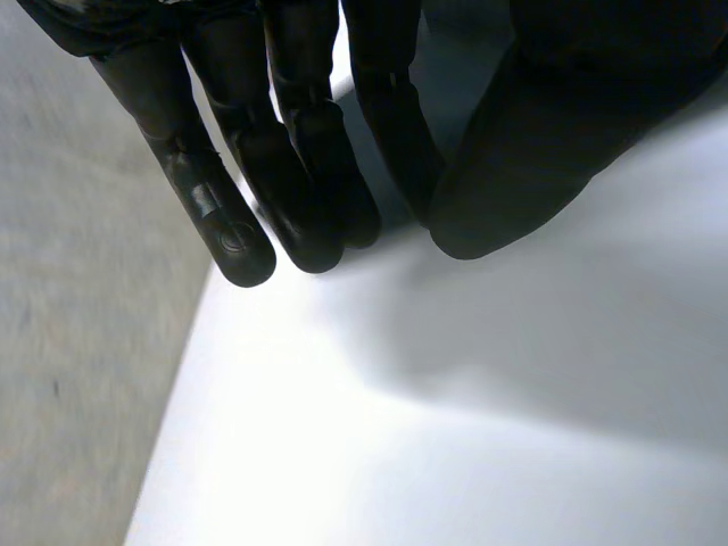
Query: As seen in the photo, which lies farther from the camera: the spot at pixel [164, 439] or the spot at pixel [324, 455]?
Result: spot at pixel [164, 439]
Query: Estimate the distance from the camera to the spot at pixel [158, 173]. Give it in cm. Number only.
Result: 48.0
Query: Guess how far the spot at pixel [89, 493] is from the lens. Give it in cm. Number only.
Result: 41.2
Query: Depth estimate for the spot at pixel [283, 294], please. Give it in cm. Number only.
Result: 31.1
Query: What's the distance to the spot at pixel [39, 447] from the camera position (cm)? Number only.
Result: 39.4
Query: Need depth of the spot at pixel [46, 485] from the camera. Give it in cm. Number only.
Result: 39.5
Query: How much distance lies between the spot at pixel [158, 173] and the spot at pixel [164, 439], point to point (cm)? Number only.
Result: 27.5
